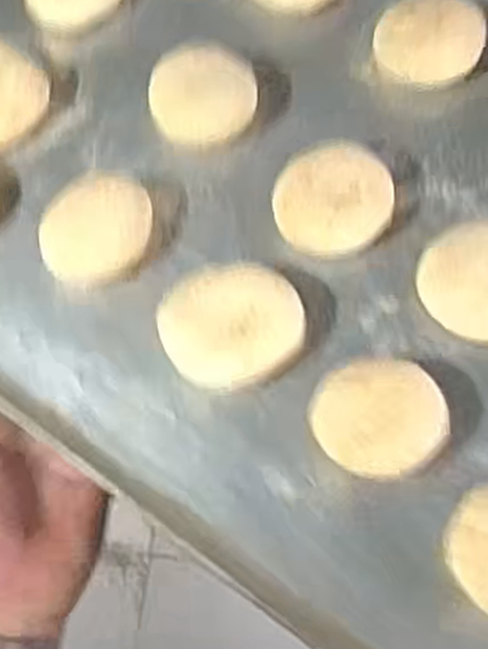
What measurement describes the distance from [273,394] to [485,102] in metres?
0.174

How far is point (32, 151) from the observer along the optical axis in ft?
1.443

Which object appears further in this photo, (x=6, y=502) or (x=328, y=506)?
(x=6, y=502)

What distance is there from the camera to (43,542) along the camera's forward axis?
0.412 m

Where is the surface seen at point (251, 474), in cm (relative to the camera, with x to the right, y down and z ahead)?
(0.3, 6.4, 37.6)

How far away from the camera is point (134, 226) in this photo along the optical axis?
0.414 m

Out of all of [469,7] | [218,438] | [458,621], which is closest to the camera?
[458,621]

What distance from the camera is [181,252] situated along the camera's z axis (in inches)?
16.55

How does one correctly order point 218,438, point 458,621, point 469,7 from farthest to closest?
1. point 469,7
2. point 218,438
3. point 458,621

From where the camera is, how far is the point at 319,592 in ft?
1.154

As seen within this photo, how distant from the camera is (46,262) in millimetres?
413

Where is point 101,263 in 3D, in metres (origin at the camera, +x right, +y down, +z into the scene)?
(-0.069, -0.029, 0.413)

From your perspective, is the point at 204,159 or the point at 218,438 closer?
the point at 218,438

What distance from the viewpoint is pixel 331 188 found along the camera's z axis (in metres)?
0.399

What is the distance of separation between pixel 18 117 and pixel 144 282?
11.3cm

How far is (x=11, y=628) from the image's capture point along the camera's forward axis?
0.401m

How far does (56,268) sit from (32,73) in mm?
110

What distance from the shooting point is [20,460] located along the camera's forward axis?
424mm

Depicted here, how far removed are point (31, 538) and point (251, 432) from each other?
0.120 meters

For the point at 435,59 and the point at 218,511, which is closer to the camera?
the point at 218,511

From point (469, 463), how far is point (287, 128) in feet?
0.591

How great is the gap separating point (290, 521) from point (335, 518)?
18 mm

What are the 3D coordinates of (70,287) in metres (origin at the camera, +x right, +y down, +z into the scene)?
(-0.083, -0.018, 0.413)
